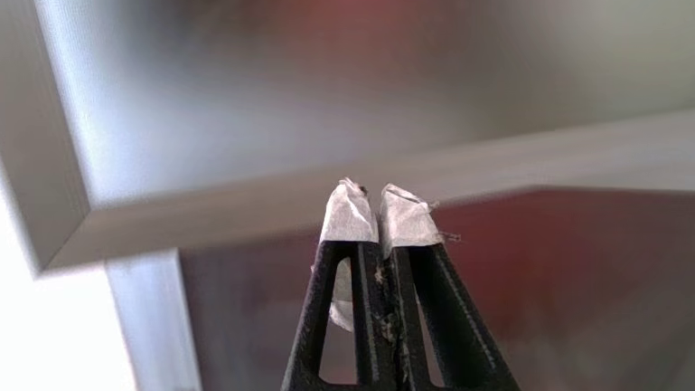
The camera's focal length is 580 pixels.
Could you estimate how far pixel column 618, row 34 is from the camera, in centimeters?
30.1 cm.

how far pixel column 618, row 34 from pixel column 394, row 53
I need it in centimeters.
12.2 cm.

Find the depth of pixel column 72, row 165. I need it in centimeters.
24.2 cm.

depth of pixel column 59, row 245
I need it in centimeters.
25.8 cm.

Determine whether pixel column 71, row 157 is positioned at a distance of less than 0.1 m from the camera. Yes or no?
No.

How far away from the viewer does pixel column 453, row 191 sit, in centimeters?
32.1 cm.

